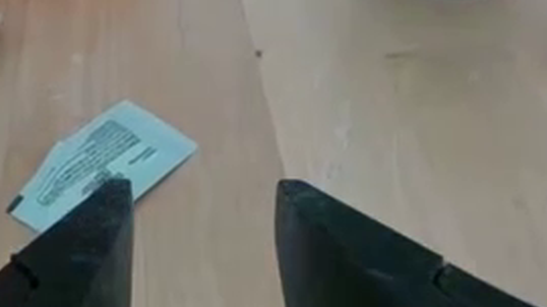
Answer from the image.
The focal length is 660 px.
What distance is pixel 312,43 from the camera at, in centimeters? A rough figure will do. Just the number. 26
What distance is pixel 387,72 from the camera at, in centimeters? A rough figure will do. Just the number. 25
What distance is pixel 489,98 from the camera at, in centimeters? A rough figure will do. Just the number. 25
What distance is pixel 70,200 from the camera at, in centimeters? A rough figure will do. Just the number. 20
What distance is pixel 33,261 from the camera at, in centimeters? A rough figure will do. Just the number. 7
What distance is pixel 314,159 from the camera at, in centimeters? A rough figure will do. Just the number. 22
